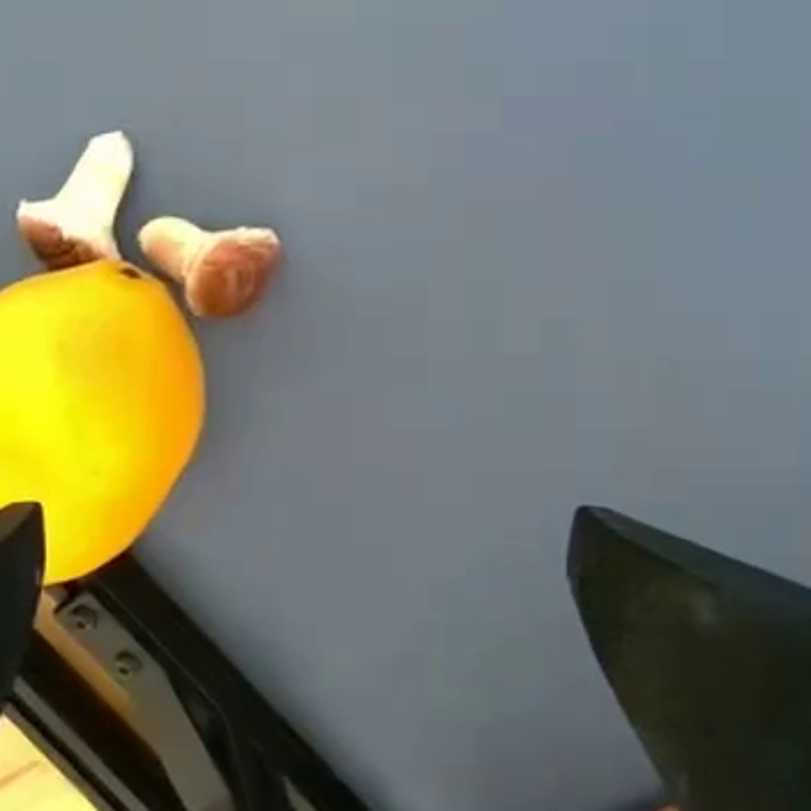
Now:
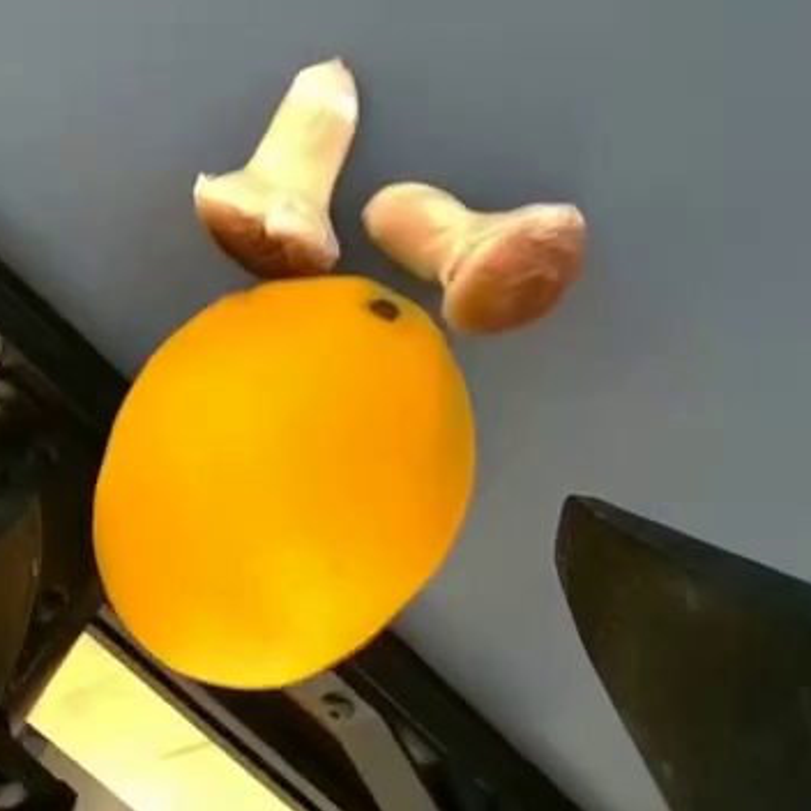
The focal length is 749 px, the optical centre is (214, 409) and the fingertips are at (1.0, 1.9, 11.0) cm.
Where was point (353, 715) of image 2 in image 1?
[141, 673]
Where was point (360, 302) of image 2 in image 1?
[113, 269]
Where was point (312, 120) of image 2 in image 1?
[101, 167]
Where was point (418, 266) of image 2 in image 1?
[170, 270]
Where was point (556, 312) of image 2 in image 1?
[263, 306]
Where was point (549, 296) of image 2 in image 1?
[254, 287]
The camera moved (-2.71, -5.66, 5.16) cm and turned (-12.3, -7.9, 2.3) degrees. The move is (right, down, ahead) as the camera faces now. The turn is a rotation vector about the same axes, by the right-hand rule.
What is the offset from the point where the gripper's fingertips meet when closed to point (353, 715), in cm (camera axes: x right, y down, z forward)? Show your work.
Match in image 1: (141, 673)
Lens distortion: small
Without the rotation = (141, 673) rotated by (12.3, 7.9, -2.3) degrees = (253, 502)
Disparity in y = 502 − 715 = -213 px
Pixels from centre = 502 − 409 = 93 px
Depth = (focal length × move down − pixels from centre × move ahead) ÷ disparity = (749 × (-5.66) − 93 × 5.16) ÷ (-213) = (-4239.34 − 479.88) ÷ (-213) = -4719.22 ÷ (-213) = 22.2 cm
Right of the camera = (x − centre x) × depth ÷ focal length = (353 − 214) × 22.2 ÷ 749 = 4.1 cm
Down from the camera = (y − centre y) × depth ÷ focal length = (715 − 409) × 22.2 ÷ 749 = 9.1 cm
Offset = (right, down, depth) − fingertips = (4.1, 9.1, 22.2) − (1.0, 1.9, 11.0) = (3.1, 7.2, 11.2) cm
Would closing now pinch that exact spot? no
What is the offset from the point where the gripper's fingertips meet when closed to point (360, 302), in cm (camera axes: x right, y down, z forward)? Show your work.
Match in image 1: (113, 269)
Lens distortion: small
Without the rotation = (113, 269) rotated by (12.3, 7.9, -2.3) degrees = (205, 97)
Disparity in y = 97 − 302 = -205 px
Pixels from centre = 97 − 409 = -312 px
Depth = (focal length × move down − pixels from centre × move ahead) ÷ disparity = (749 × (-5.66) − (-312) × 5.16) ÷ (-205) = (-4239.34 − (-1609.92)) ÷ (-205) = -2629.42 ÷ (-205) = 12.8 cm
Right of the camera = (x − centre x) × depth ÷ focal length = (360 − 214) × 12.8 ÷ 749 = 2.5 cm
Down from the camera = (y − centre y) × depth ÷ focal length = (302 − 409) × 12.8 ÷ 749 = -1.8 cm
Offset = (right, down, depth) − fingertips = (2.5, -1.8, 12.8) − (1.0, 1.9, 11.0) = (1.5, -3.7, 1.8) cm
Would closing now pinch that exact spot? no
